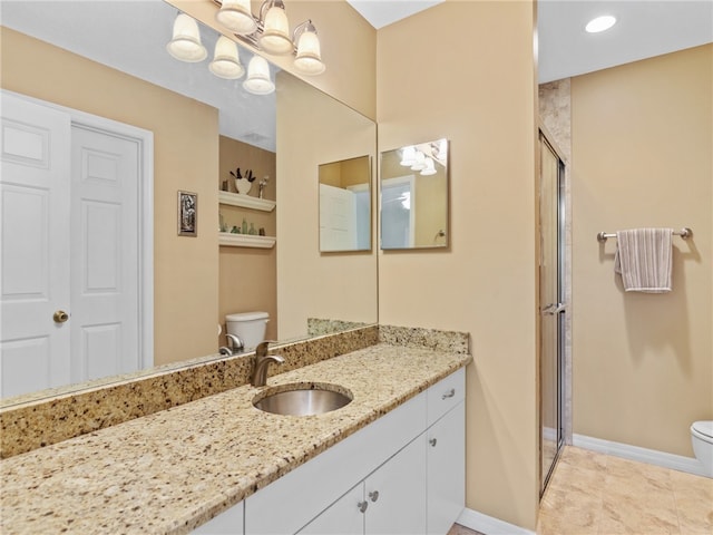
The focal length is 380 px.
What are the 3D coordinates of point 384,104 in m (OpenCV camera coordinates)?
(0.16, -0.91, 2.15)

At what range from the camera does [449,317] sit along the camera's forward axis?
1921mm

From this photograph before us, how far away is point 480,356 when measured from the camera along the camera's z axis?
1839 millimetres

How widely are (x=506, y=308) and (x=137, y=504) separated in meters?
1.54

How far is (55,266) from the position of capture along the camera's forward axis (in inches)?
37.0

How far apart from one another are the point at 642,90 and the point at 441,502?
2727mm

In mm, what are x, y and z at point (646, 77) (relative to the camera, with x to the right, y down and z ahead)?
(1860, -1217, 2463)

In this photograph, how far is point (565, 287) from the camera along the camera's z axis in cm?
268

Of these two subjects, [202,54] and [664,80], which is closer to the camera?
[202,54]

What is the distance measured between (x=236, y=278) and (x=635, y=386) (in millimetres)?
2613

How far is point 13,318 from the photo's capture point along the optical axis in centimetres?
88

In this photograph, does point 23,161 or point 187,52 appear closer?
point 23,161

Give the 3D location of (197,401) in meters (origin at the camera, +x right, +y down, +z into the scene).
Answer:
(-0.50, 0.42, 1.21)

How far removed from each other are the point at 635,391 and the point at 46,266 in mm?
3121

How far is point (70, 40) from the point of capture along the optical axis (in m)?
0.97

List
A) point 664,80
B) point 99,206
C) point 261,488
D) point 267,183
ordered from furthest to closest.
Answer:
1. point 664,80
2. point 267,183
3. point 99,206
4. point 261,488

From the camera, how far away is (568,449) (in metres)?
2.62

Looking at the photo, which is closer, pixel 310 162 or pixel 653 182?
pixel 310 162

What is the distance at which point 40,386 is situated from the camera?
3.06ft

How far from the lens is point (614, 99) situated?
8.40 feet

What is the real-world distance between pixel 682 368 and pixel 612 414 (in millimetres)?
510

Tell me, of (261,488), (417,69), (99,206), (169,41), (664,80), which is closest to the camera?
(261,488)

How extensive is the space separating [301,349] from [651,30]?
257 centimetres
